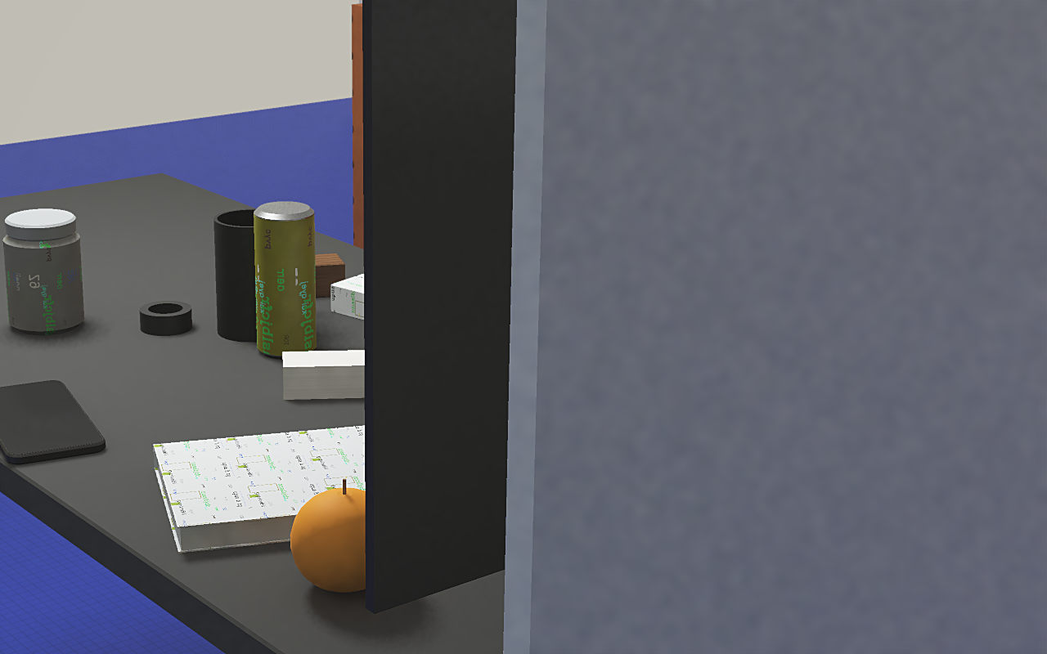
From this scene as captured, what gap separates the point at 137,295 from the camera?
1778 mm

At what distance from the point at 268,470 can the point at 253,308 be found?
0.349 m

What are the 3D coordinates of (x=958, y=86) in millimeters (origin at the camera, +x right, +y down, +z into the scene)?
(242, -134, 1003)

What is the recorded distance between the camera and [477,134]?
3.107 feet

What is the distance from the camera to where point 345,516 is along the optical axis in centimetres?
115.2

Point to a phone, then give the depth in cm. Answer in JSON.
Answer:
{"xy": [44, 423], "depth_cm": 142.9}

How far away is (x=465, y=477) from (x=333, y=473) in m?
0.331

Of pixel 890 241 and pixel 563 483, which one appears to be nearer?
pixel 563 483

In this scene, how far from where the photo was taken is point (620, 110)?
2.741 ft

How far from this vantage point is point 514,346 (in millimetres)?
853

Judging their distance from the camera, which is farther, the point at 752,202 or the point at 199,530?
the point at 199,530

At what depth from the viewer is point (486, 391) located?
3.277 feet

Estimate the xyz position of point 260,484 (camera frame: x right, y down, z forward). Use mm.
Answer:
(-189, 113, 1297)

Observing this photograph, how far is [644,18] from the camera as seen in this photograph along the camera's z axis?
830 millimetres

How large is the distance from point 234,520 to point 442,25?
0.459 meters

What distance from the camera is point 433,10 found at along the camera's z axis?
0.908 metres

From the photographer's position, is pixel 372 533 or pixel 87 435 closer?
pixel 372 533

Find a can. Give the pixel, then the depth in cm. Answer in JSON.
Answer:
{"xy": [285, 278], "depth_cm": 158.1}

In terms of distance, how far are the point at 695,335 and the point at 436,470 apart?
0.568ft
